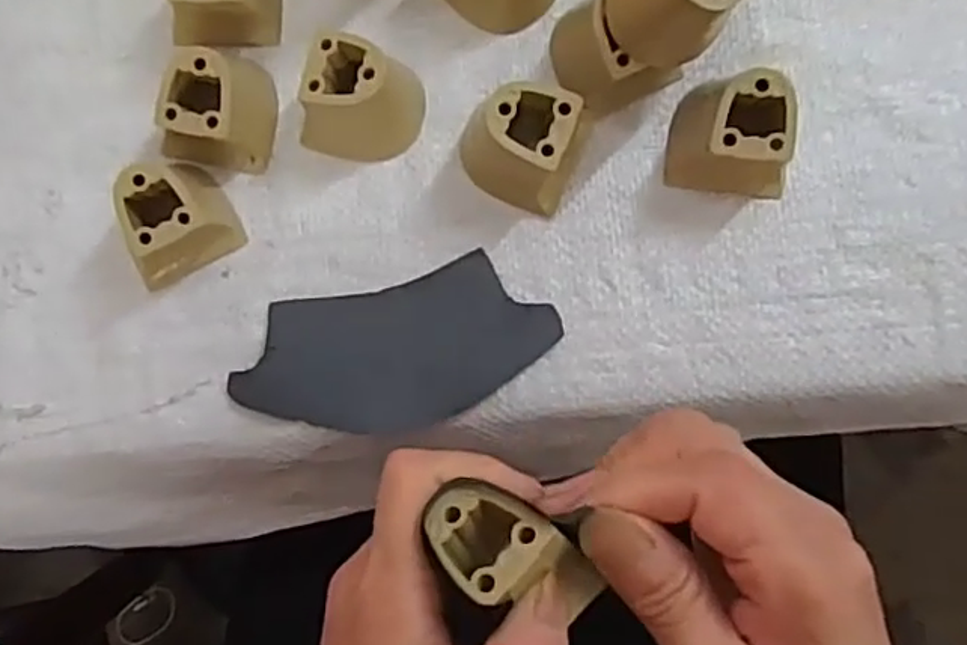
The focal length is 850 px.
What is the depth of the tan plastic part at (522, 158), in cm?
31.4
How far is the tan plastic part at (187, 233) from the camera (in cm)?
32.2
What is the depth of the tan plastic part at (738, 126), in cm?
30.9
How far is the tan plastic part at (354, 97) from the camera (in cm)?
32.2
